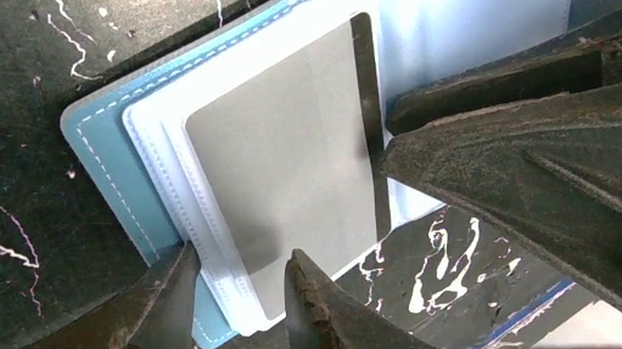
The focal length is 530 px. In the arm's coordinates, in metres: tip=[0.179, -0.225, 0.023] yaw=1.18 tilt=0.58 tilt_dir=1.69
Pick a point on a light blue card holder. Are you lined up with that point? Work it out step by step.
Light blue card holder: pixel (106, 158)
Going straight down, the gripper lands at: (235, 252)
Gap right in the picture ≈ -0.031 m
Gap up in the picture ≈ 0.039 m
Picture right, in the arm's axes = (cos(yaw), sin(yaw)) = (cos(1.18), sin(1.18)) = (0.381, 0.925)
Picture up, in the arm's axes = (-sin(yaw), cos(yaw)) = (-0.925, 0.381)
Move = gap right × picture right + gap up × picture up = -0.031 × (0.381, 0.925) + 0.039 × (-0.925, 0.381) = (-0.048, -0.014) m
New position = tip + move = (0.179, -0.225) + (-0.048, -0.014) = (0.131, -0.239) m
Distance to move = √((-0.048)² + (-0.014)²) = 0.050 m
Lined up (within 0.02 m)? 0.050 ≥ 0.02, so no
